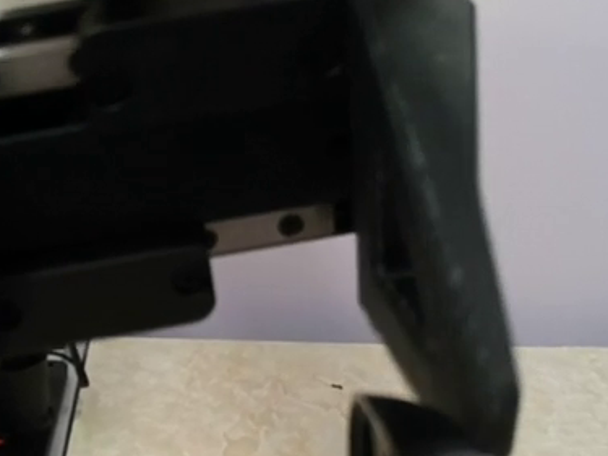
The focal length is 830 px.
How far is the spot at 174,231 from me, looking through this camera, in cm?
The distance between the lens and the spot at 174,231 is 17.0 centimeters.
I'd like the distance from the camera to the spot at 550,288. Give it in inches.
The spot at 550,288 has a depth from the camera of 34.9 inches.
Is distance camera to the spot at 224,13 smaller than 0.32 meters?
Yes.
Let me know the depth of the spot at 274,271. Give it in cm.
The range from the camera to the spot at 274,271 is 83.2 centimeters.
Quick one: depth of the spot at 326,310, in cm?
From the lens, the spot at 326,310 is about 85.5 centimeters away.
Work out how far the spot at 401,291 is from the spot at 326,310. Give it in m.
As the crow flies, the spot at 401,291 to the spot at 326,310 is 0.713 meters.
